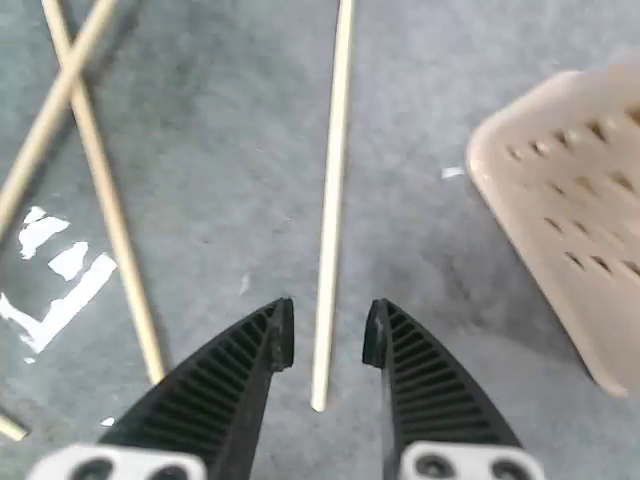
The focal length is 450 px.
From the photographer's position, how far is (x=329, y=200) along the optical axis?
199 millimetres

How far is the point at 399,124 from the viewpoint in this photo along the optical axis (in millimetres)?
201

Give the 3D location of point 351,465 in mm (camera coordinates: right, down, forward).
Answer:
(10, 104, 208)

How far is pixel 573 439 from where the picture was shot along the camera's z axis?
0.218 metres

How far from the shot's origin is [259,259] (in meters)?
0.199

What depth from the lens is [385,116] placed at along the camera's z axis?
7.90 inches

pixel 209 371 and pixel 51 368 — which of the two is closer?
pixel 209 371

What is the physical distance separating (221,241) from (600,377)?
188 millimetres

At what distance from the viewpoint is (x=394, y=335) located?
118 millimetres

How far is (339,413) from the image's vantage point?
0.206 metres

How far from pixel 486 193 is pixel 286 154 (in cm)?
9.0

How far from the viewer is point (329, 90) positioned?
7.79 inches

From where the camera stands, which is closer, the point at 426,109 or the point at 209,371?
the point at 209,371

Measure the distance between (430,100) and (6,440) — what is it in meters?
0.238

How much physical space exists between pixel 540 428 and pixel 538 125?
14.5 centimetres

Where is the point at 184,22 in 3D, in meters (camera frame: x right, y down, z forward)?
(-0.061, -0.092, 0.191)
